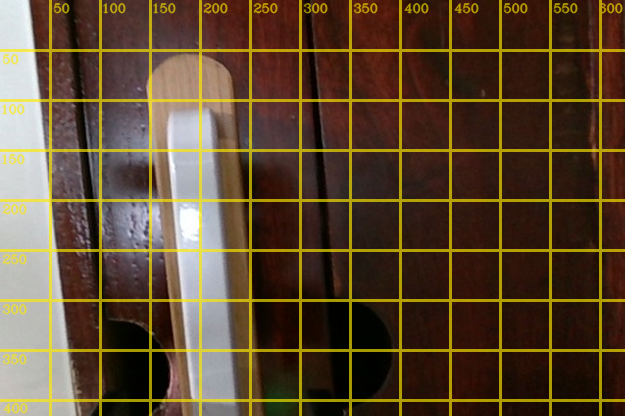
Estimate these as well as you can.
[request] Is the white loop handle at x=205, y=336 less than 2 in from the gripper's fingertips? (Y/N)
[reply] Y
